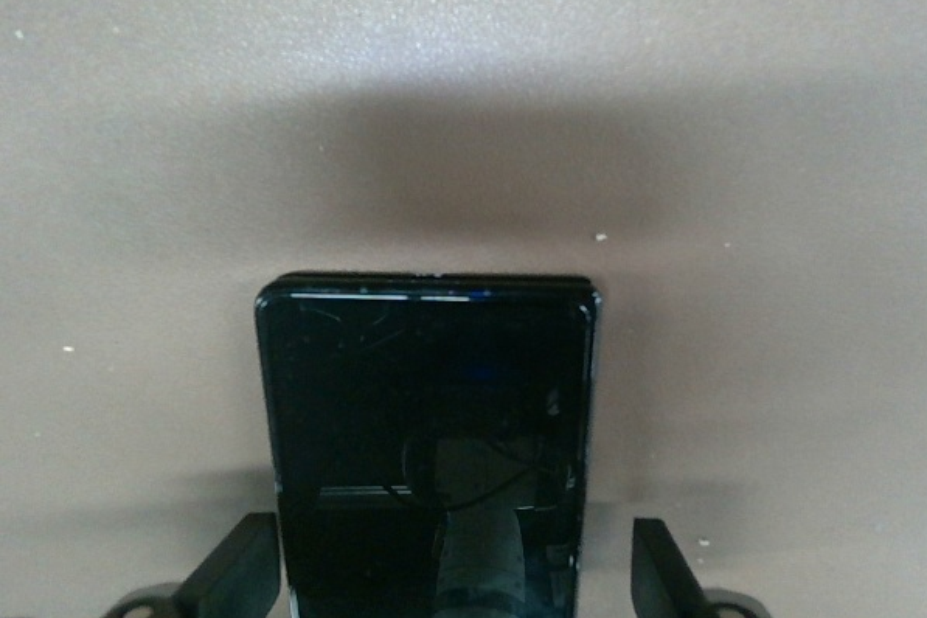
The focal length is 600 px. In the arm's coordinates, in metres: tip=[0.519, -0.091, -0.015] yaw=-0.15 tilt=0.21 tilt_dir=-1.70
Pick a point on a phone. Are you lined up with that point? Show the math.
Phone: at (427, 451)
Where the gripper would land: (461, 531)
Gap right in the image ≈ -0.005 m
Gap up in the image ≈ 0.038 m
Image right, in the arm's axes = (cos(yaw), sin(yaw)) = (cos(-0.15), sin(-0.15)) = (0.989, -0.149)
Image up, in the arm's axes = (-sin(yaw), cos(yaw)) = (0.149, 0.989)
Move = gap right × image right + gap up × image up = -0.005 × (0.989, -0.149) + 0.038 × (0.149, 0.989) = (0.001, 0.038) m
New position = tip + move = (0.519, -0.091) + (0.001, 0.038) = (0.520, -0.053) m
Distance to move = √(0.001² + 0.038²) = 0.038 m
Lined up (within 0.02 m)? 0.038 ≥ 0.02, so no
